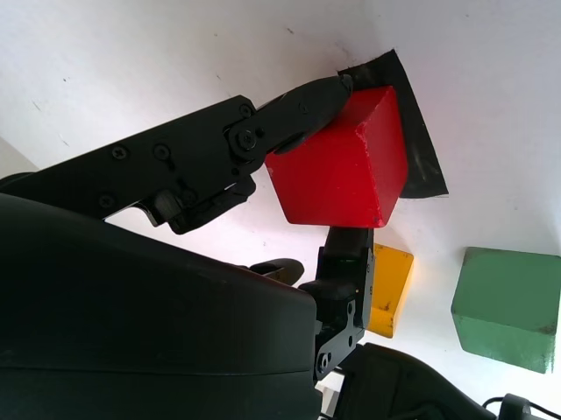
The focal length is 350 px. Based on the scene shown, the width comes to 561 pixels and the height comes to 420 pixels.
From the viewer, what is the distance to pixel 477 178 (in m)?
0.171

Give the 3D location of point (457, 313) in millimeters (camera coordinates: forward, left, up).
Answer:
(182, -90, -55)

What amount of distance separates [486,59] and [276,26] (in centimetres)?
9.2

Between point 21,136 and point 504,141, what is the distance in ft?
1.774

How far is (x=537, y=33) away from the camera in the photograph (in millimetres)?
118

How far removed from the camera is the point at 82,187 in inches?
2.71

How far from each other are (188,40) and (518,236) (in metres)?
0.211

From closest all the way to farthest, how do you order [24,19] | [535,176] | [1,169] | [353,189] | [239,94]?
[353,189], [535,176], [239,94], [24,19], [1,169]

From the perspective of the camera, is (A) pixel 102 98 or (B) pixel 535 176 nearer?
(B) pixel 535 176

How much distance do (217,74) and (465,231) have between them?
0.563 ft

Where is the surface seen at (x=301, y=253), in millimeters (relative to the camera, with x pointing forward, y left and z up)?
(325, -12, -40)

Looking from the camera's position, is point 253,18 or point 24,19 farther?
point 24,19

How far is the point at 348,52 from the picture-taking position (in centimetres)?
15.5

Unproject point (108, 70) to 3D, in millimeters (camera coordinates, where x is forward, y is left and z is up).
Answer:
(249, 131, 103)

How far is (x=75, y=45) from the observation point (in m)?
0.245

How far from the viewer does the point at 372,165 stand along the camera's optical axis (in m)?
0.123

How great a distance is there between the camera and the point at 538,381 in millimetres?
282

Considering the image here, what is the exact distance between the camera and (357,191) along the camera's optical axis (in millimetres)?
131

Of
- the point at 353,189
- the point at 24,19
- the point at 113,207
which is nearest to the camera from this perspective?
the point at 113,207

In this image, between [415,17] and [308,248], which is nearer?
[415,17]

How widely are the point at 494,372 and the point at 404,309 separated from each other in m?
0.100

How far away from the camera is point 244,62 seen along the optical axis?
186mm

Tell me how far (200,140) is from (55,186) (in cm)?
3.2
